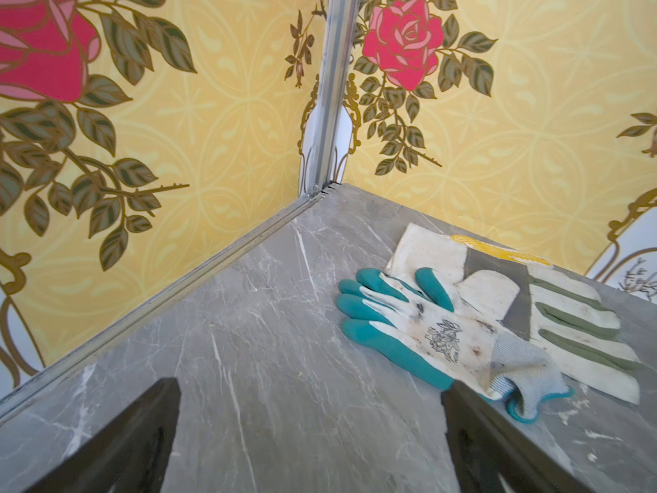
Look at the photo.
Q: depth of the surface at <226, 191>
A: Approximately 37.0 centimetres.
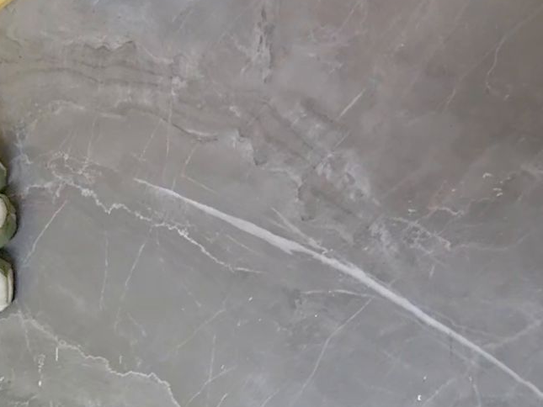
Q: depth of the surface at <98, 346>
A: Approximately 34.1 centimetres.
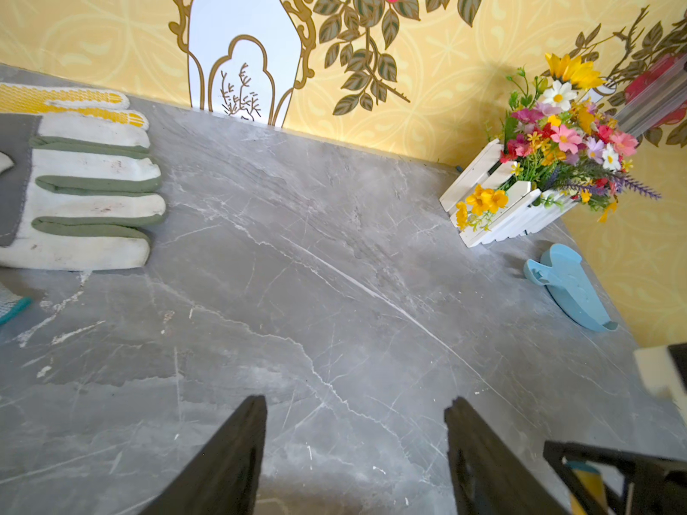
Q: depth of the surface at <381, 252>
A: Approximately 36.4 centimetres.
